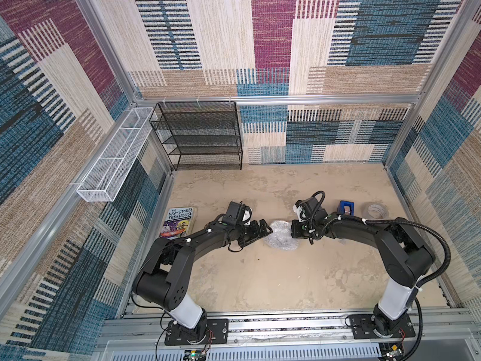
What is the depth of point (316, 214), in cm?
75.9
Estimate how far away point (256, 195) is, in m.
1.128
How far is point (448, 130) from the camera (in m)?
0.839
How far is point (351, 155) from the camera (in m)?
1.239
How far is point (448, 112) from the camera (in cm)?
83.9
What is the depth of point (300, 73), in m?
0.893
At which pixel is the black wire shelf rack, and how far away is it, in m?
(193, 135), 1.121 m
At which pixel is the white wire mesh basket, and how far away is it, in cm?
(107, 177), 72.9 cm
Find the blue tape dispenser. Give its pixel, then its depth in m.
(341, 204), 0.999 m
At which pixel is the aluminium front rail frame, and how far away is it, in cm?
(248, 338), 73.9 cm
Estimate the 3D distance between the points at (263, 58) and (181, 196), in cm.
72.7
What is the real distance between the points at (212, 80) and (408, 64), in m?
0.761
